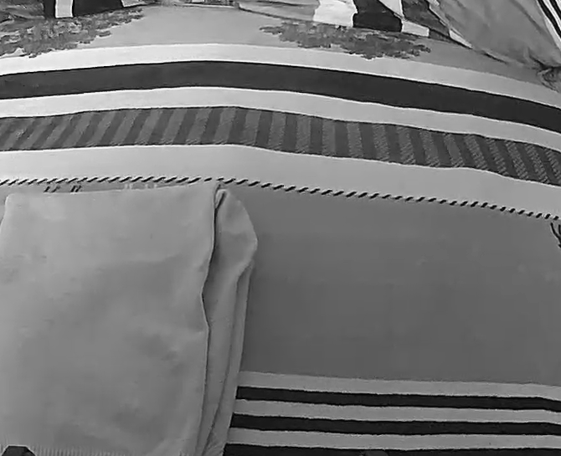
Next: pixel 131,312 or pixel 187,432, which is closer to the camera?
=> pixel 187,432
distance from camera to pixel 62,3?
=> 977 mm
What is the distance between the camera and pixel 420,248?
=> 504 mm
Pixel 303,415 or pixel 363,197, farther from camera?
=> pixel 363,197
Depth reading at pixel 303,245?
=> 493 mm
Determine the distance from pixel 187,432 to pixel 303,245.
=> 225 mm
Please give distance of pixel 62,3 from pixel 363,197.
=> 829 mm
